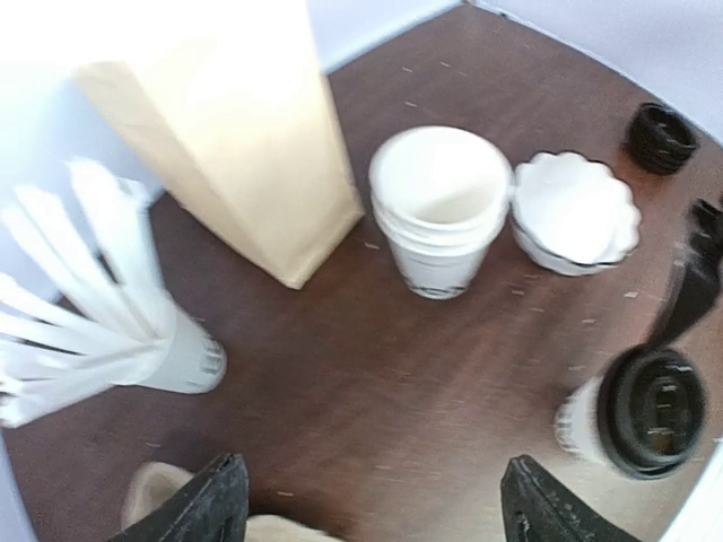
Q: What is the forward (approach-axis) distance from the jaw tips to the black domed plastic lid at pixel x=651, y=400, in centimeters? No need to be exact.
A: 6 centimeters ahead.
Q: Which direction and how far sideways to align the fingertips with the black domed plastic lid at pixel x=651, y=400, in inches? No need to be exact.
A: It comes to 6 inches to the right.
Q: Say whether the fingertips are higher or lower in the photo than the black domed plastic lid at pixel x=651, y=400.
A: In the photo, the fingertips appear lower than the black domed plastic lid at pixel x=651, y=400.
